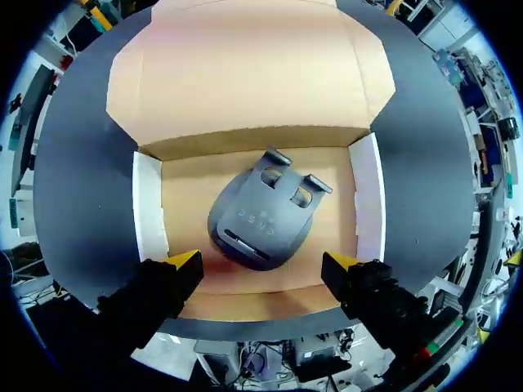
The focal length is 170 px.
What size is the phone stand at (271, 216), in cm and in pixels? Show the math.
Actual size ≈ 8.1 cm
Edge pixels: (226, 186), (304, 239)
Size in pixels = √((304 - 226)² + (239 - 186)²) = 94 px
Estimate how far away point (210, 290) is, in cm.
14.4
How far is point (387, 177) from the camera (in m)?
0.156
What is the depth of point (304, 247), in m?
0.148
